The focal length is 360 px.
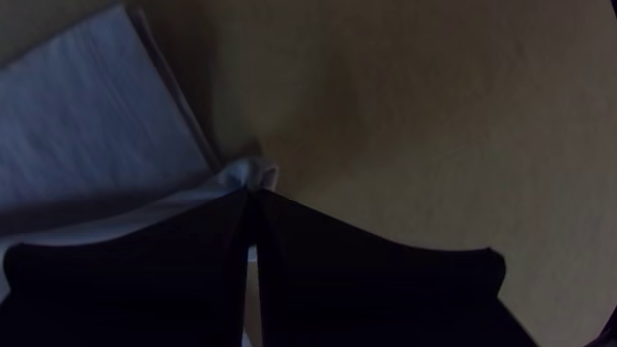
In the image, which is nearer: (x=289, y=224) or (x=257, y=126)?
(x=289, y=224)

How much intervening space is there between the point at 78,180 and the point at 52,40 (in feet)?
0.168

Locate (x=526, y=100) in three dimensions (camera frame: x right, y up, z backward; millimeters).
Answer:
(107, 29, -147)

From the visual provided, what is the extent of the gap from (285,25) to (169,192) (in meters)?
0.071

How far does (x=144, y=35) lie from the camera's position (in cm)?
10.7

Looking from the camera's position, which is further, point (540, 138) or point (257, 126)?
point (540, 138)

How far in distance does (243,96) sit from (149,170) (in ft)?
0.133

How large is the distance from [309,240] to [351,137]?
2.71 inches

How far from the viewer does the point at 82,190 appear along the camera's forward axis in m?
0.104

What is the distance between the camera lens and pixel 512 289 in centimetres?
15.3

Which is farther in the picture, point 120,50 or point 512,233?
point 512,233

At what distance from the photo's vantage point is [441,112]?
135 mm

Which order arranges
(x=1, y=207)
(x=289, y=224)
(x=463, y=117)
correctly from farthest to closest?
(x=463, y=117) → (x=1, y=207) → (x=289, y=224)

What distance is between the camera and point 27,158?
0.317 ft

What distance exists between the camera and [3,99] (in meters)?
0.091

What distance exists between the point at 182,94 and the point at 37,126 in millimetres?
55

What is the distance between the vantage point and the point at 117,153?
10.6 centimetres

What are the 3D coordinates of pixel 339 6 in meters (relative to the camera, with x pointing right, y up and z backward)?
(0.013, 0.061, -0.123)

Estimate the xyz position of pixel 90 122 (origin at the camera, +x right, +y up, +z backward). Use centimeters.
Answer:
(-7.2, 1.5, -10.2)

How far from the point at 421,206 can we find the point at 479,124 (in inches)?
1.72

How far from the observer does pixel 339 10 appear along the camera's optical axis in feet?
0.403

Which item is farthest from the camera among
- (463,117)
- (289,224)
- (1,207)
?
(463,117)

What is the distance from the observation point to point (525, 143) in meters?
0.148
